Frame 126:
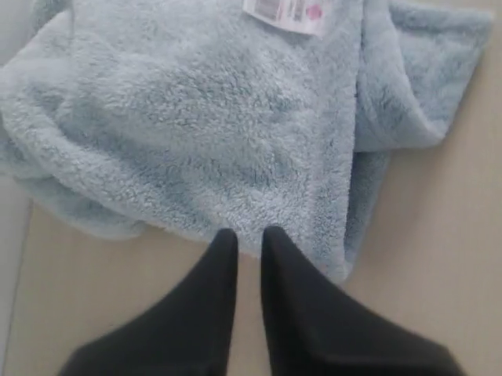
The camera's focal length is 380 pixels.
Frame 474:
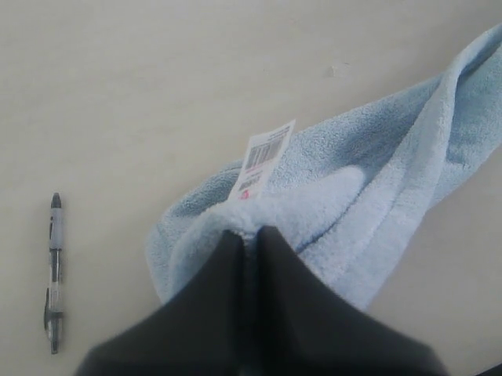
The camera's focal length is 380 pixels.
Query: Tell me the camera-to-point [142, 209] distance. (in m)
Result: 0.369
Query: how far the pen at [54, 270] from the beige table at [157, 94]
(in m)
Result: 0.202
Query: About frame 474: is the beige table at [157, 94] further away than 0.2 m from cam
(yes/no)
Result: yes
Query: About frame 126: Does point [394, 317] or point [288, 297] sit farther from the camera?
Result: point [394, 317]
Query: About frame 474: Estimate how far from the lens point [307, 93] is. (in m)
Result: 0.403
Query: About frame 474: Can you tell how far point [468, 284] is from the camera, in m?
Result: 0.315
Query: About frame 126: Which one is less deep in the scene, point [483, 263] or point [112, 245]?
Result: point [483, 263]
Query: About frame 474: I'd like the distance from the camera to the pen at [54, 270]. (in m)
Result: 0.349
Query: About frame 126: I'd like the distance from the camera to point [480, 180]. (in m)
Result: 0.185
